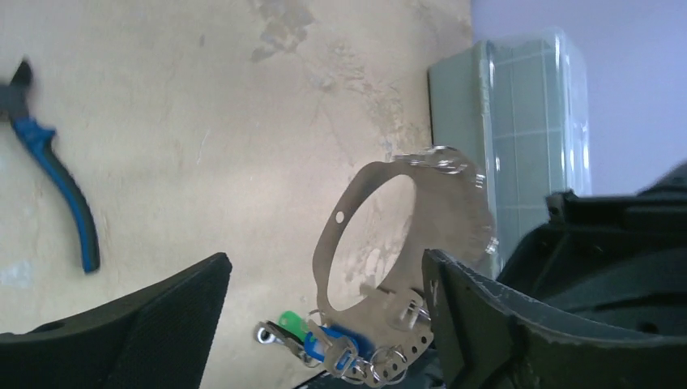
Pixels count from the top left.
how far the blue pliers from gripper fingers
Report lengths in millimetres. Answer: 214
